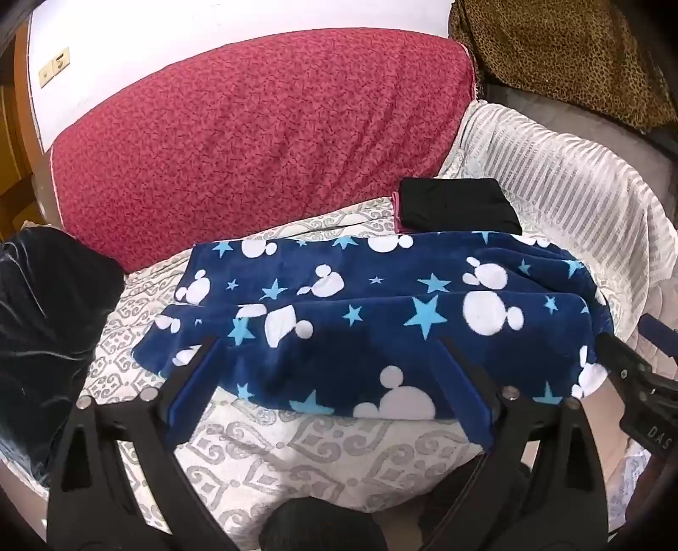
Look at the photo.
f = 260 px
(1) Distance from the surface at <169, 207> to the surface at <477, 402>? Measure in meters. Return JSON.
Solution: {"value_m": 0.661}
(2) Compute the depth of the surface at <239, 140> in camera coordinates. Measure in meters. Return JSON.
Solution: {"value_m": 0.509}
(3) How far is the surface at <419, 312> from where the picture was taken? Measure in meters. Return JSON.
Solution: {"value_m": 0.317}
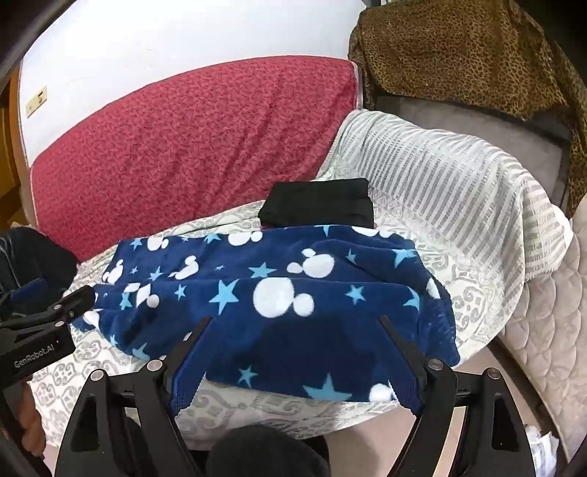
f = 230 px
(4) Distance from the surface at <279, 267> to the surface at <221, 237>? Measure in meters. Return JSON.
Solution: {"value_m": 0.204}
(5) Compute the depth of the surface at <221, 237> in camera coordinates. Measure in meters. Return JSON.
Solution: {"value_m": 0.550}
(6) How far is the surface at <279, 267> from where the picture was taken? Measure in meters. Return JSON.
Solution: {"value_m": 0.436}
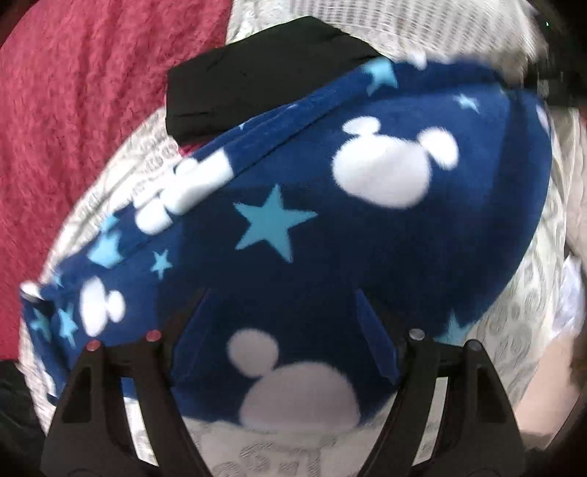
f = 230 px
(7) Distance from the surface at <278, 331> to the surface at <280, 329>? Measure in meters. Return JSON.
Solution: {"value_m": 0.002}
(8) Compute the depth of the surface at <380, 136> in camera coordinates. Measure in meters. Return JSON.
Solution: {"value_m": 0.145}
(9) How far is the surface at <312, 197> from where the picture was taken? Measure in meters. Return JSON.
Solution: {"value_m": 0.147}
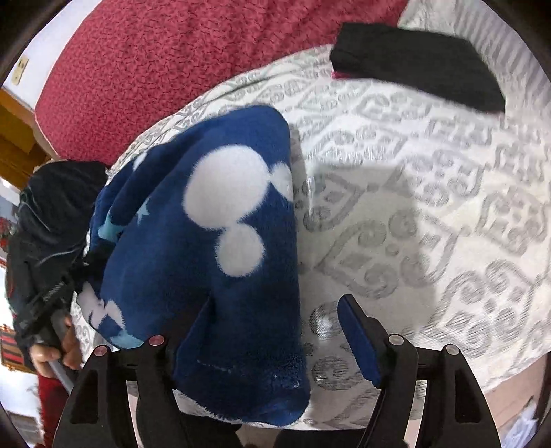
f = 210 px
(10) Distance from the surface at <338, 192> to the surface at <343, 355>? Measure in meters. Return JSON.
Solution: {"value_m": 0.144}
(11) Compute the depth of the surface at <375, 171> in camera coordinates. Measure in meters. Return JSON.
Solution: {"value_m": 0.188}
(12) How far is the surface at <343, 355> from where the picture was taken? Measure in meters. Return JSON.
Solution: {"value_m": 0.130}
